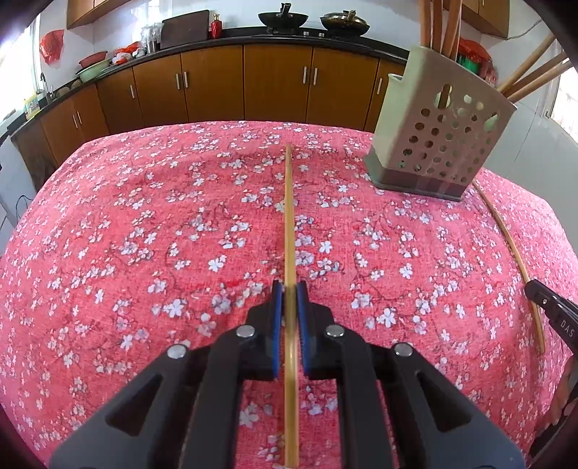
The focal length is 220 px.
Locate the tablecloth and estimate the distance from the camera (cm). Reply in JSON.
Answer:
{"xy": [144, 216], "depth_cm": 15.8}

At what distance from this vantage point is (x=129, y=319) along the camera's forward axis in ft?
0.345

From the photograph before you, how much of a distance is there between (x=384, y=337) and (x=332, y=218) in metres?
0.095

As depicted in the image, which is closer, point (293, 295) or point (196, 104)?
point (293, 295)

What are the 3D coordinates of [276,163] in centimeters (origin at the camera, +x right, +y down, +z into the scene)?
(-1.2, -7.1, 21.2)

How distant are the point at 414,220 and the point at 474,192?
166 millimetres

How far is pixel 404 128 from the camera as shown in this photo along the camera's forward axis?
0.498ft

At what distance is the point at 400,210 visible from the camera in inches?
7.14

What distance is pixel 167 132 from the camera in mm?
258

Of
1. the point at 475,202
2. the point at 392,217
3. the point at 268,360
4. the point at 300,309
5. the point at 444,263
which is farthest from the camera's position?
the point at 475,202

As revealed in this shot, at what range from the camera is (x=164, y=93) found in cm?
103.5

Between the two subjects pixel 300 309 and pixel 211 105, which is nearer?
pixel 300 309

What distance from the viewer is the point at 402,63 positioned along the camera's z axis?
2.820 feet

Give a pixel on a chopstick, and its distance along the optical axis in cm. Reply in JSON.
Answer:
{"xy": [289, 216], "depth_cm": 15.3}

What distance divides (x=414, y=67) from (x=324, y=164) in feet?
0.434

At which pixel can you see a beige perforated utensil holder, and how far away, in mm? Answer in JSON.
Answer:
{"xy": [439, 137], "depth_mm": 151}

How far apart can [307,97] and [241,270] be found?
128.8cm

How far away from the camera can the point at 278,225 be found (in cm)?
16.0

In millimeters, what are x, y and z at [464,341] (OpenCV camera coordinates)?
(124, 75, 105)

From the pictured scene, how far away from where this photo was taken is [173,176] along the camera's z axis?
0.191m
